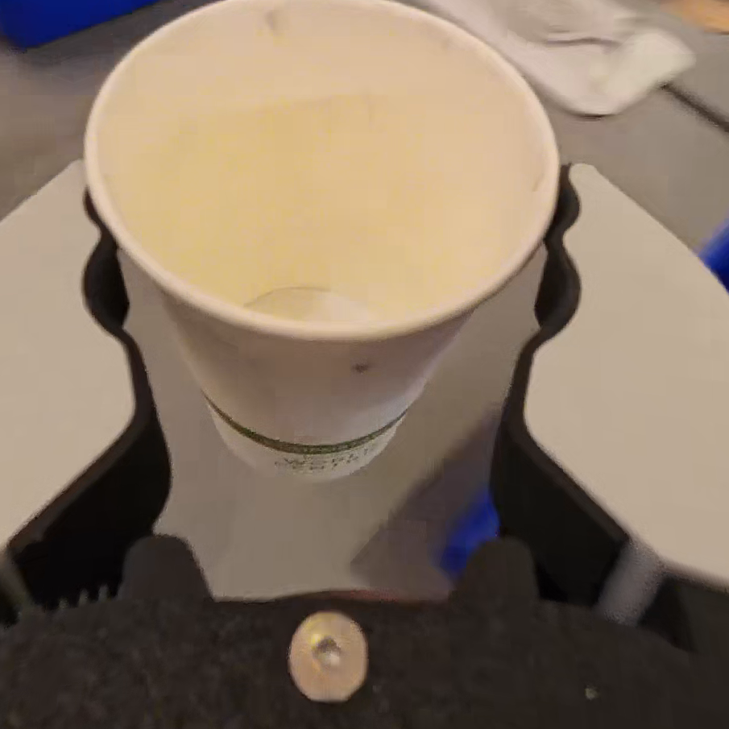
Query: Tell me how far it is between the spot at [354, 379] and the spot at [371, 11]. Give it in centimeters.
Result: Approximately 8 centimeters.
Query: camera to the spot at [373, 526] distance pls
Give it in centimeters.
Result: It's about 32 centimeters away.
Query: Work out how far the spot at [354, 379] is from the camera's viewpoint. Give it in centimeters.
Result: It's about 12 centimeters away.
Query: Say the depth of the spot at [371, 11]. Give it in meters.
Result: I'd estimate 0.13 meters.
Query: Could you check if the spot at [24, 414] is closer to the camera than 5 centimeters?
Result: Nope.
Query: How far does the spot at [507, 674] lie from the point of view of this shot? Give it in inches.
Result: Close to 2 inches.
